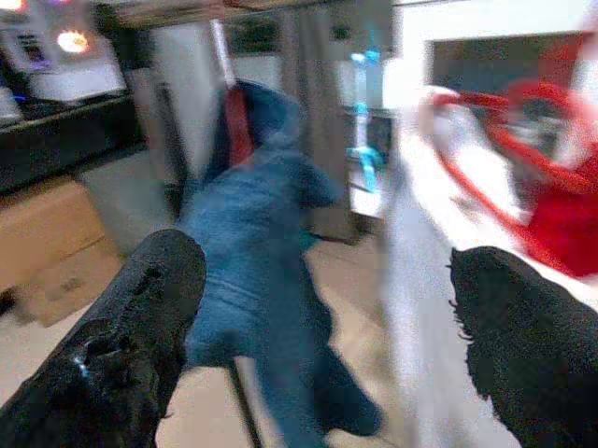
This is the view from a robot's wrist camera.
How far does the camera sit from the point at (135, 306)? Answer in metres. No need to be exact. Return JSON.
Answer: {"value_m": 0.07}
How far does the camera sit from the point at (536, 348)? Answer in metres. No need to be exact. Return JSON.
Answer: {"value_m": 0.07}
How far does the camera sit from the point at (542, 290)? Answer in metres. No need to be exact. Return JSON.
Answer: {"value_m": 0.07}
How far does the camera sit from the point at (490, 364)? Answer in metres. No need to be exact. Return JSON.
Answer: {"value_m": 0.08}
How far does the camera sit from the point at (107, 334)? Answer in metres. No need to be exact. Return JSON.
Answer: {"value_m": 0.06}
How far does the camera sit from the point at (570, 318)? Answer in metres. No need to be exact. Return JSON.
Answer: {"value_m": 0.06}
